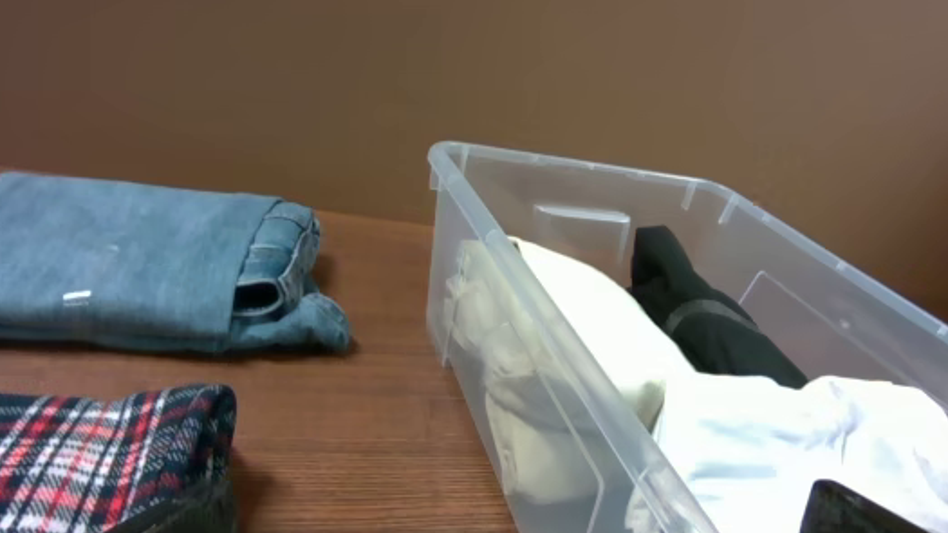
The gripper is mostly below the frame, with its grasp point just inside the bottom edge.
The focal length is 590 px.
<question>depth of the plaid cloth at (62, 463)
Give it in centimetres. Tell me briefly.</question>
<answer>21.7 centimeters.</answer>
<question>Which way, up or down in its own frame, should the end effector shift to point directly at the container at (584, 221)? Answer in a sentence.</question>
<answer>In the gripper frame, the vertical direction toward the container at (584, 221) is down.</answer>
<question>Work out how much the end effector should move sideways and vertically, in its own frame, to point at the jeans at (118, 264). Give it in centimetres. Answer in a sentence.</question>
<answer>In the tool frame, pointing the fingers straight at the jeans at (118, 264) calls for a shift of 24.7 centimeters to the left and 6.4 centimeters down.</answer>
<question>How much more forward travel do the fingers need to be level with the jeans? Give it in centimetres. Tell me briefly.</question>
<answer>Something like 25.7 centimeters.</answer>
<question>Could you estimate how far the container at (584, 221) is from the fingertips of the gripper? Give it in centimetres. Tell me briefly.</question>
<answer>About 36.9 centimeters straight-line.</answer>
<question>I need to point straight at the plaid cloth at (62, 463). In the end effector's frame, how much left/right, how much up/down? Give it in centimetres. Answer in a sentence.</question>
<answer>It's 17.2 centimeters to the left and 7.8 centimeters down.</answer>
